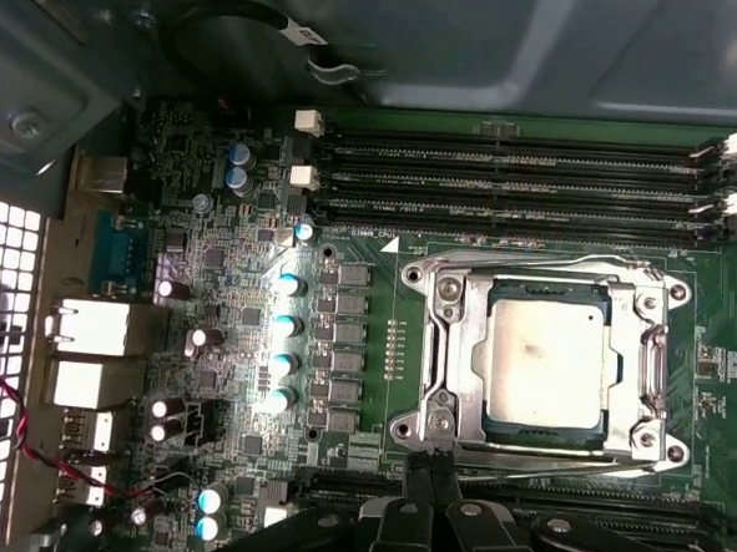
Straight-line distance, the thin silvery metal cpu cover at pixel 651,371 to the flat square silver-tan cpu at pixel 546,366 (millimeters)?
36
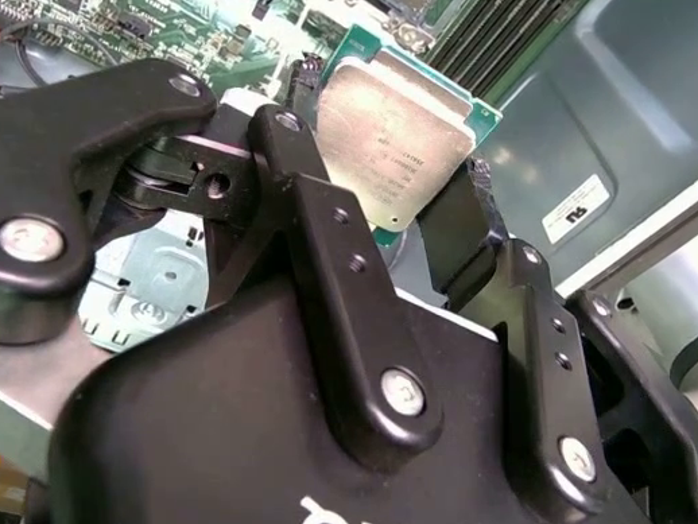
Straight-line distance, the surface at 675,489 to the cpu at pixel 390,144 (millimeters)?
102
